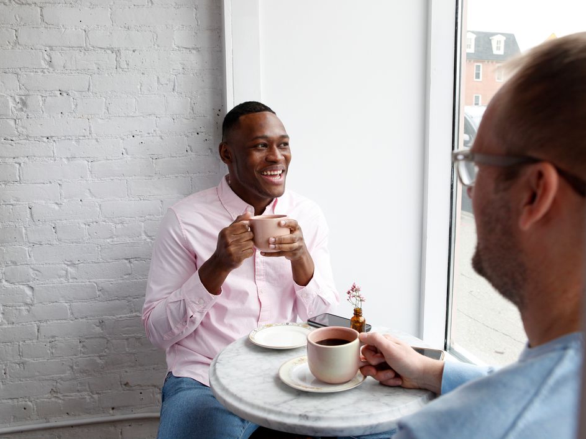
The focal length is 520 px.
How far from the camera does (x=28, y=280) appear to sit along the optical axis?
2146 mm

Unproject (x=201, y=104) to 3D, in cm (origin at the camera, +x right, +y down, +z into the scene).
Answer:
(-38, -48, 214)

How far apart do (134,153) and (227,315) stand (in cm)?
81

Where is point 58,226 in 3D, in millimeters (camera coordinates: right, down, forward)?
(-961, 31, 2132)

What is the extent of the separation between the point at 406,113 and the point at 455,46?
370 mm

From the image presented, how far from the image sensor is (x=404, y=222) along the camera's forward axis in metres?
2.39

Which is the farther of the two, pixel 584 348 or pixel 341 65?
pixel 341 65

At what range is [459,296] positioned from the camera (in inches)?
97.1

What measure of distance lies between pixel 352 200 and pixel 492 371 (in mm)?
1319

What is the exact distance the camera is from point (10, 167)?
2072mm

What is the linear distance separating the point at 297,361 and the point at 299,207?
2.74ft

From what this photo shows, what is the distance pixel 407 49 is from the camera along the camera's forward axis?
230 cm

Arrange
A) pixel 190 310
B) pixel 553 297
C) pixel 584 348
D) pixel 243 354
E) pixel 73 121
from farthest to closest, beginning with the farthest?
pixel 73 121, pixel 190 310, pixel 243 354, pixel 553 297, pixel 584 348

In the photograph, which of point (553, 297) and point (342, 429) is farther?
point (342, 429)

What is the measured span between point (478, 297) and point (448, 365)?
130 centimetres

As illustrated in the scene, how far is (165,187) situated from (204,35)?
0.65 m

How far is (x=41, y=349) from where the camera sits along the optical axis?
2.19m

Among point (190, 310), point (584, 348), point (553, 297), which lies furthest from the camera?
point (190, 310)

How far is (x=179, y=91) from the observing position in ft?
6.98

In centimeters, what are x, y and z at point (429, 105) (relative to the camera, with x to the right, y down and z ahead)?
(61, -52, 232)

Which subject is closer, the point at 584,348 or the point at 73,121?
the point at 584,348

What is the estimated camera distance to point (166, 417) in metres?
1.49

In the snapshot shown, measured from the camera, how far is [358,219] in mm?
2339
